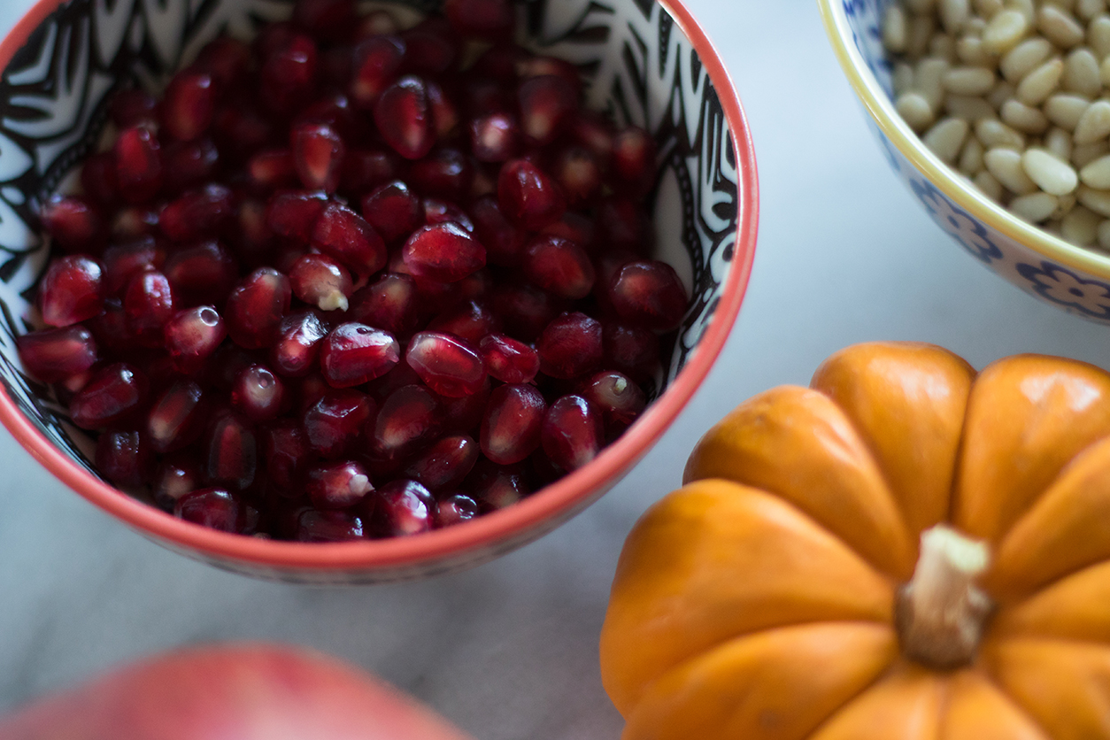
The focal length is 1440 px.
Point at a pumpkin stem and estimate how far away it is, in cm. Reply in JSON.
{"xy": [944, 600], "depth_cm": 17.3}
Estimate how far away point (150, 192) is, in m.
0.22
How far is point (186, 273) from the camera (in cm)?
20.8
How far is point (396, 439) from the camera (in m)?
0.20
